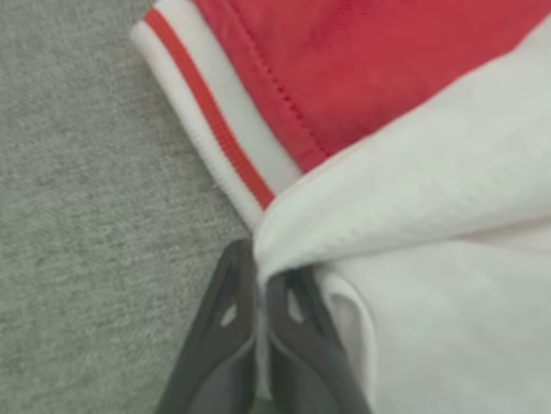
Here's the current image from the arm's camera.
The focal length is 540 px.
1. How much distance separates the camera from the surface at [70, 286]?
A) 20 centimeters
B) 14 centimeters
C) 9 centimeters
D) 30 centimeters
C) 9 centimeters
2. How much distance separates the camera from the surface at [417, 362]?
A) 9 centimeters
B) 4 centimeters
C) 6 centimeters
A) 9 centimeters
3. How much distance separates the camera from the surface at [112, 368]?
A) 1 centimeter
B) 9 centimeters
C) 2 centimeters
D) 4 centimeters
B) 9 centimeters
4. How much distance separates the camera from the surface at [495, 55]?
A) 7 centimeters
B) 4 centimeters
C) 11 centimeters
C) 11 centimeters
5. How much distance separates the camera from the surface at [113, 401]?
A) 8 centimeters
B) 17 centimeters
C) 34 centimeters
A) 8 centimeters
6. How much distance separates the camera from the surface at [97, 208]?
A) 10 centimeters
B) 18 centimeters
A) 10 centimeters
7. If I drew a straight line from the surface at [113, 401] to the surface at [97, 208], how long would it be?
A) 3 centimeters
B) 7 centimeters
A) 3 centimeters
